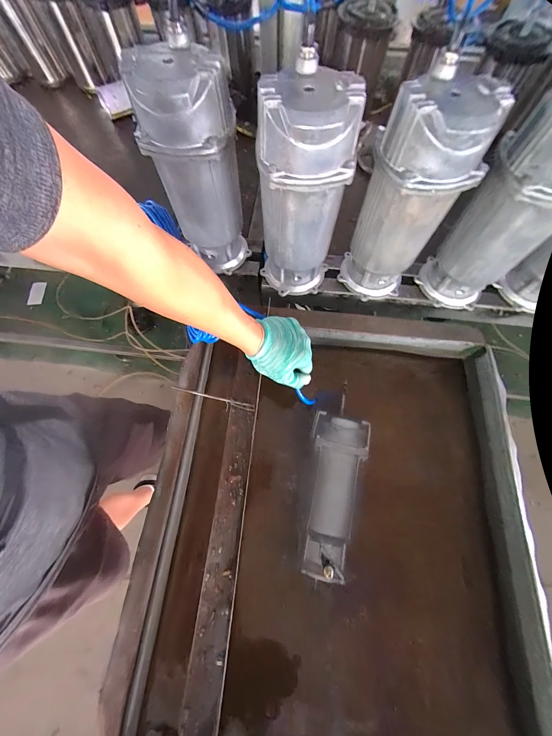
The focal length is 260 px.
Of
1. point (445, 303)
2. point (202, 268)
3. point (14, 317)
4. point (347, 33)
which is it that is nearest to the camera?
point (202, 268)

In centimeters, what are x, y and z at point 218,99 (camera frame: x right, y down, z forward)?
(-7.3, -33.8, 33.1)

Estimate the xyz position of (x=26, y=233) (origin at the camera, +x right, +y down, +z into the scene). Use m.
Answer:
(-0.163, -0.088, 0.173)

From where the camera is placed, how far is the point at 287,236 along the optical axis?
420mm

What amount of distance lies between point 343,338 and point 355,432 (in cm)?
19.7

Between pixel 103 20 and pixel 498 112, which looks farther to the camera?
pixel 103 20

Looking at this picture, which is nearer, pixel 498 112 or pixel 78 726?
pixel 498 112

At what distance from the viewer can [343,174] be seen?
1.109ft

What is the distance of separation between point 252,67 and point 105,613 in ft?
6.896

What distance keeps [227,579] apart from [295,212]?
0.538 m

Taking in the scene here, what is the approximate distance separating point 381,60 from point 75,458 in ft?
3.918

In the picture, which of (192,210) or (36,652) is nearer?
(192,210)

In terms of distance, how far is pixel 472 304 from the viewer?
53.9 centimetres

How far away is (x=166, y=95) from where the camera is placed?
1.008 feet

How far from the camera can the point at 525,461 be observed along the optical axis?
3.969 ft

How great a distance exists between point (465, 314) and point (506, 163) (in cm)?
29.6

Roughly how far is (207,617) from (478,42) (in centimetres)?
122.3

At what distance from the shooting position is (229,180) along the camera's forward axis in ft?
1.338

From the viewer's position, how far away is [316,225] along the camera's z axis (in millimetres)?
402

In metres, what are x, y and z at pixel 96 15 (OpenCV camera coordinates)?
(-0.461, -0.906, 0.677)

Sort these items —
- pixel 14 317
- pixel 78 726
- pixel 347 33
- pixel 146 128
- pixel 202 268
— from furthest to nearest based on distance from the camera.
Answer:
pixel 14 317, pixel 78 726, pixel 347 33, pixel 146 128, pixel 202 268

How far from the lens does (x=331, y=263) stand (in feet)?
1.914

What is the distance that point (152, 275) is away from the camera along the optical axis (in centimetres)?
24.0
